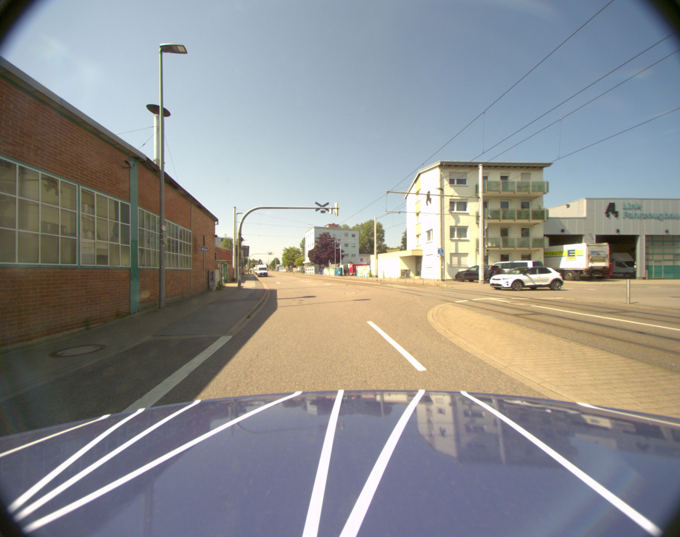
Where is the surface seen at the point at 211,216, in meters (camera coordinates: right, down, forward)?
(-8.52, -3.55, 15.65)

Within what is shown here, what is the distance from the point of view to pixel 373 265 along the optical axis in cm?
3733

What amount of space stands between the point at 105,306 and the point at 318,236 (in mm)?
68010

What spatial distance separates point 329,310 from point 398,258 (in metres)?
23.4

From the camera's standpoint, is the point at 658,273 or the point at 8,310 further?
the point at 658,273

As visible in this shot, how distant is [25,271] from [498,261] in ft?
97.5

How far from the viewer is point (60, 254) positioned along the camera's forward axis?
18.4 ft

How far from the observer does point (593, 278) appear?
77.5 feet

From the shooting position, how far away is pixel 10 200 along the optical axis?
4680mm

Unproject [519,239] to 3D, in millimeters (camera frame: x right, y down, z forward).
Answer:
(17372, -3097, 23227)

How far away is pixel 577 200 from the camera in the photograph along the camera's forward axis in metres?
25.7

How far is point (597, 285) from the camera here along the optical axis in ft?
66.5

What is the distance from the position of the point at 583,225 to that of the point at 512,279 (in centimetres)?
1888

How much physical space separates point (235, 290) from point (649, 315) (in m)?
20.2

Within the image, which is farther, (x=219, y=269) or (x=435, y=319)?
(x=219, y=269)

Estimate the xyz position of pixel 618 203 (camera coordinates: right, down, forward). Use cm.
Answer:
(2916, -707, 2510)

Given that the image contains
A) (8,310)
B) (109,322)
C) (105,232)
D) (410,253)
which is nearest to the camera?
(8,310)

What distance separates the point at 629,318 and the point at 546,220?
20.6m

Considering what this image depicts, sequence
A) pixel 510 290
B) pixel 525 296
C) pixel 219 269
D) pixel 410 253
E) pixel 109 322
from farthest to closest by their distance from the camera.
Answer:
pixel 410 253
pixel 219 269
pixel 510 290
pixel 525 296
pixel 109 322

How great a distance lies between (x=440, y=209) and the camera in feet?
79.1

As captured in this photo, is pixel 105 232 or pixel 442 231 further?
pixel 442 231

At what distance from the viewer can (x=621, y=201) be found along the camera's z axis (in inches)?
993

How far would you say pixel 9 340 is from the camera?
4.52 metres
